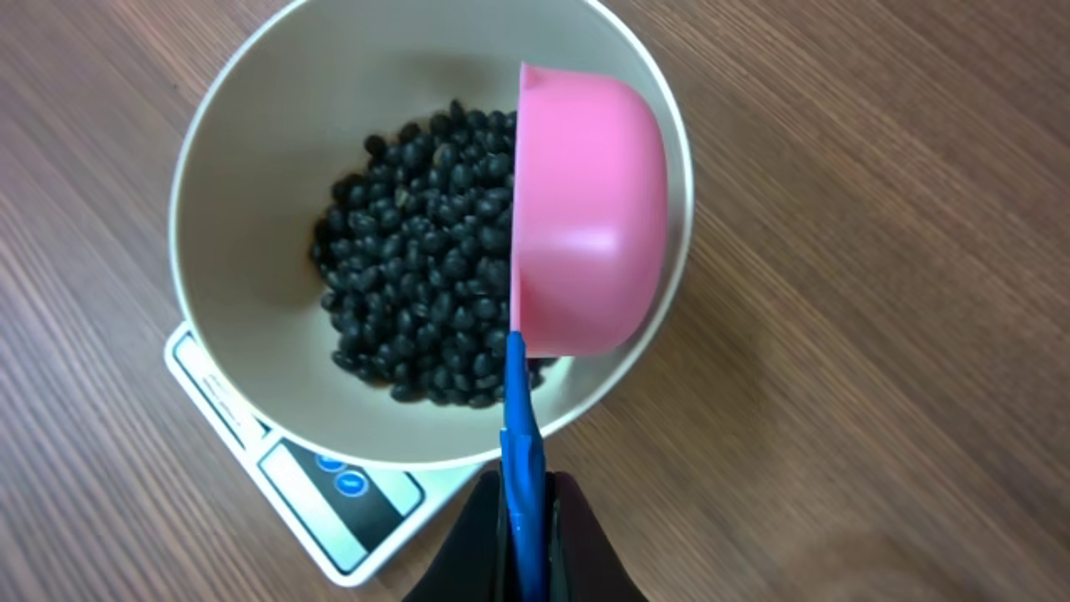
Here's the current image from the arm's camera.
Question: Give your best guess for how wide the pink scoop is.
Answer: 0.036 meters.

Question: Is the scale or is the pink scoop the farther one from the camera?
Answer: The scale.

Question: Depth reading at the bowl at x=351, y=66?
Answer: 0.207 meters.

